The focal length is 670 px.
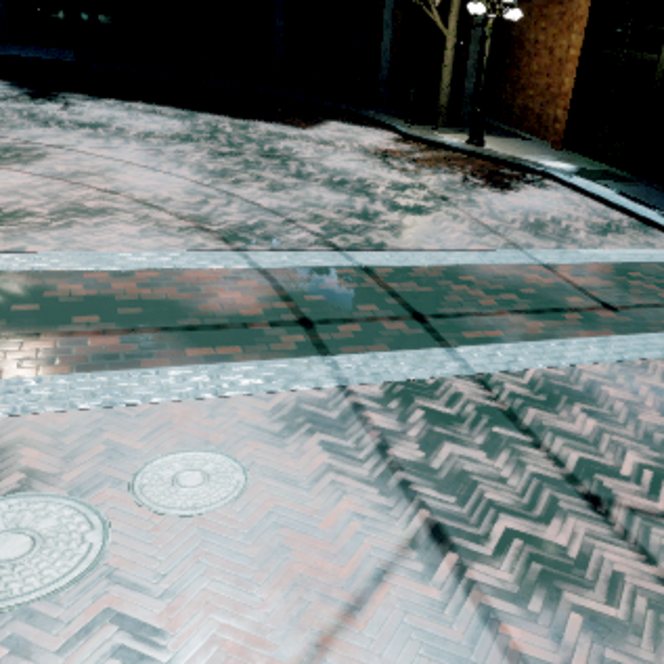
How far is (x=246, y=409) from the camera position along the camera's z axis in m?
5.70

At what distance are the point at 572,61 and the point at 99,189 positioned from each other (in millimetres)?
12899

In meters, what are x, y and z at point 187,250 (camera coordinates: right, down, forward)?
(-1.73, -0.93, 9.20)

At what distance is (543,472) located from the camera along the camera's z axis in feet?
16.4

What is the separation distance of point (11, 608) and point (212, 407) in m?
2.31

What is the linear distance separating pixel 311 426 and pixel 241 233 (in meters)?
5.09

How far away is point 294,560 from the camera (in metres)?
4.05

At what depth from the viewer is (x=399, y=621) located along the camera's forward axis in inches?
141

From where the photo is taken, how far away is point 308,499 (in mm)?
4610

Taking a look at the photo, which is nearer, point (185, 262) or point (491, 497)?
point (491, 497)

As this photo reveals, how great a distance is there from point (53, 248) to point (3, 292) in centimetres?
141

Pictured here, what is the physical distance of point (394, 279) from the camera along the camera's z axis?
8.81 metres

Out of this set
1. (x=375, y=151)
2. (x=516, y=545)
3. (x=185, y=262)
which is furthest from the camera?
(x=375, y=151)

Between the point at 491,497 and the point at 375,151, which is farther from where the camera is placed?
the point at 375,151

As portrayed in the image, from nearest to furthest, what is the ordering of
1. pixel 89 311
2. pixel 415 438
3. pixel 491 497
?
pixel 491 497 → pixel 415 438 → pixel 89 311

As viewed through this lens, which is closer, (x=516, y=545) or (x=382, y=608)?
(x=382, y=608)

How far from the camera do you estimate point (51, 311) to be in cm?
726

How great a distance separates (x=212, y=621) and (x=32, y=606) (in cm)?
95

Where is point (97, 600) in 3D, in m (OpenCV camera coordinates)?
(-1.27, 1.49, 3.75)

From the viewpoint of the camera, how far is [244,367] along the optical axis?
20.9ft

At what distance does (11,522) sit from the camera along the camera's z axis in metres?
4.33

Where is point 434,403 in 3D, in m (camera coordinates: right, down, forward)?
(0.93, 0.65, 5.93)

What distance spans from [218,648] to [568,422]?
366 centimetres
